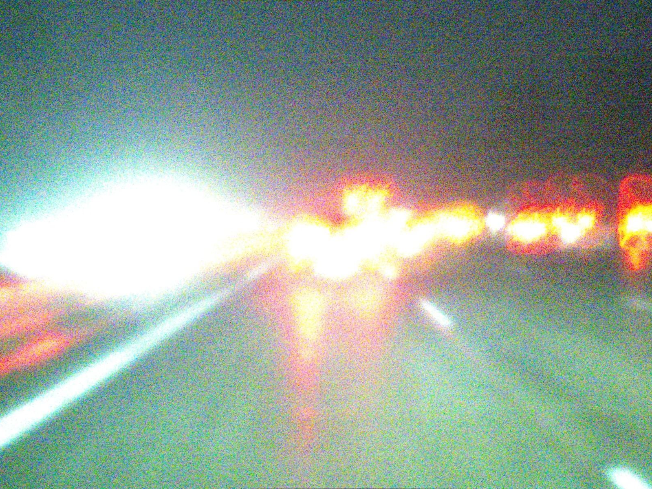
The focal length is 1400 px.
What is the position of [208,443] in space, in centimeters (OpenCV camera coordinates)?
(-79, 133, 941)

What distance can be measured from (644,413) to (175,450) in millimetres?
3895

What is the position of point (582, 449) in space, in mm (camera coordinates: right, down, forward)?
(1708, 1352, 9260)

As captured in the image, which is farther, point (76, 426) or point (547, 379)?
point (547, 379)

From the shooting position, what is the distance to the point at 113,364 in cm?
1469

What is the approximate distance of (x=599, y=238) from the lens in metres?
79.2

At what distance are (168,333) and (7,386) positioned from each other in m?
5.70

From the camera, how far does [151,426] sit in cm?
1009

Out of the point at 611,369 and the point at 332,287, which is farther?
the point at 332,287

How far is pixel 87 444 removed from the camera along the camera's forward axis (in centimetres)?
938

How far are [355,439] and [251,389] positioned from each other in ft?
8.99

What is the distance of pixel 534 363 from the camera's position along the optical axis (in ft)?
46.8

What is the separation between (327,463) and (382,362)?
601 cm

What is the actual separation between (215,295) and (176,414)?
51.8ft

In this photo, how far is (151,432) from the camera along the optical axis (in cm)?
1001

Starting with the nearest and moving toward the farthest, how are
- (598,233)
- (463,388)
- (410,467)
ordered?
(410,467) < (463,388) < (598,233)

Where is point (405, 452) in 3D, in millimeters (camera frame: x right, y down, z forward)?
(516, 1338, 9061)

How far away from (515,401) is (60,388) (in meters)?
3.93

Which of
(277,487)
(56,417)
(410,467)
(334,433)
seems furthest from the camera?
(56,417)

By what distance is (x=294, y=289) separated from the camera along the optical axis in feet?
95.6

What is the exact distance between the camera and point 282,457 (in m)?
8.78

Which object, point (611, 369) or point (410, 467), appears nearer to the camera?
point (410, 467)

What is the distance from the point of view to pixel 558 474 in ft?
27.2
